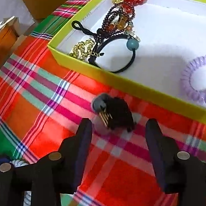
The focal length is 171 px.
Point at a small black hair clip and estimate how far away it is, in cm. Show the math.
Location: (115, 111)
Edges: (99, 94), (130, 132)
Size in pixels = √((130 - 99)² + (132 - 94)²) = 49 px
Physical size ≈ 4.2 cm
Depth = focal length × physical size / size in pixels = 171 × 4.2 / 49 = 14.7 cm
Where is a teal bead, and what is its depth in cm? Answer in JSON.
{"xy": [132, 44], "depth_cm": 17.6}
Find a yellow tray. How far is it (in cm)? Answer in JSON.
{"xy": [201, 115], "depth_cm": 11.5}
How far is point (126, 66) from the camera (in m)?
0.17
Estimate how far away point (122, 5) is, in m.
0.21
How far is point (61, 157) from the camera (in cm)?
7.6
